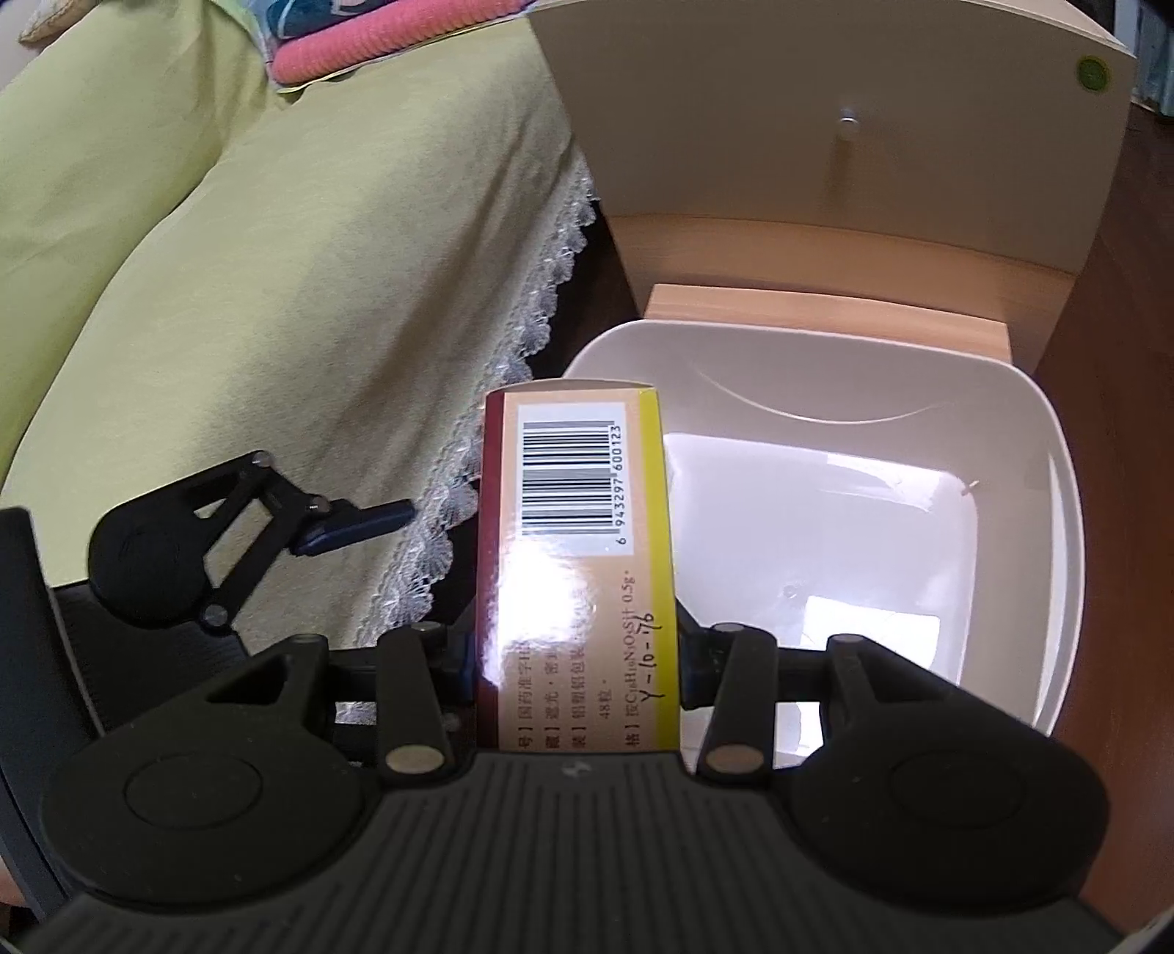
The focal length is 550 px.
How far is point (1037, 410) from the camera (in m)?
0.212
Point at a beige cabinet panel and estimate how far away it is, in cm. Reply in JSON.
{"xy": [807, 147], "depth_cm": 29.5}
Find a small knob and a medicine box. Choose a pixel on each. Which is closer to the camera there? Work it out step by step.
Small knob: at (847, 118), depth ≈ 26.1 cm
Medicine box: at (577, 557), depth ≈ 10.6 cm
Comparison: 10.6 < 26.1
Closer to the camera: medicine box
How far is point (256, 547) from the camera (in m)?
0.155
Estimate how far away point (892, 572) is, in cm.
30.0
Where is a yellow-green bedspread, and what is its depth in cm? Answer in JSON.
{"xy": [293, 257], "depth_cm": 33.2}
